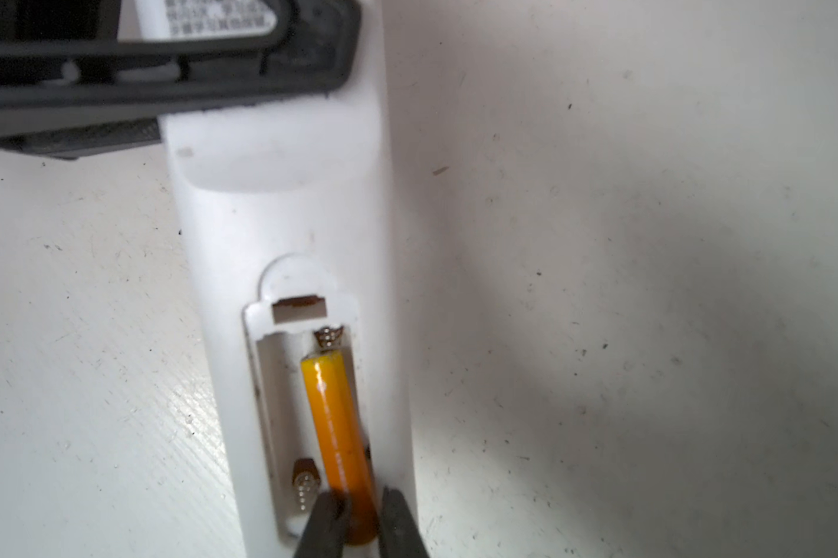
Q1. How far is the white remote control located at (286, 211) from the end of the gripper fingers? [cm] No need to be exact.
A1. 7 centimeters

